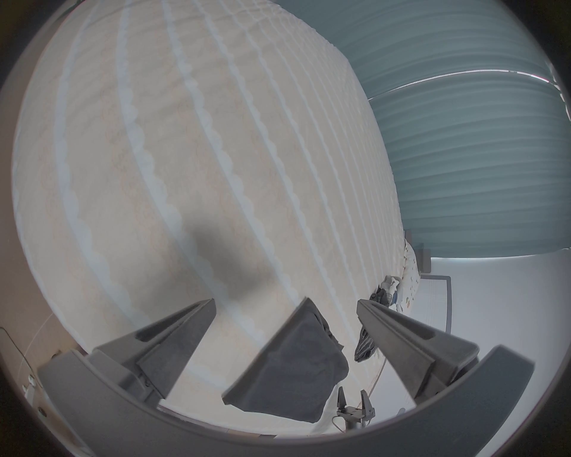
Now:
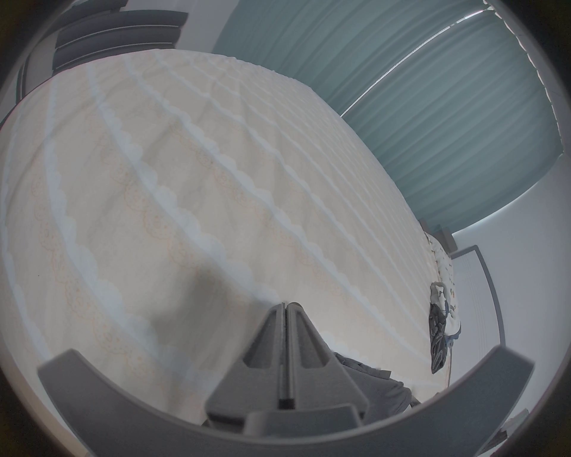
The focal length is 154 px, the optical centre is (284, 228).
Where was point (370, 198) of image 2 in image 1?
[345, 138]
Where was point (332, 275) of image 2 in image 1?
[251, 115]
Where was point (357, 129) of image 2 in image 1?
[380, 117]
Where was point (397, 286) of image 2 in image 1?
[335, 210]
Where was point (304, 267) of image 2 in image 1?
[230, 93]
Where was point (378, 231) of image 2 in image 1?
[336, 156]
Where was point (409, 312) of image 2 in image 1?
[344, 252]
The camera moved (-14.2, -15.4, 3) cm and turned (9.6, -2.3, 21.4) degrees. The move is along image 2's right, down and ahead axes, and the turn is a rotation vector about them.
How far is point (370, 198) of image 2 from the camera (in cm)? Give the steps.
In image 1: (345, 138)
Lens distortion: too large to triangulate
Depth by eye ≈ 39.0 cm
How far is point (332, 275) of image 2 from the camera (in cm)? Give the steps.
In image 1: (251, 115)
Lens distortion: too large to triangulate
Depth by eye ≈ 17.5 cm
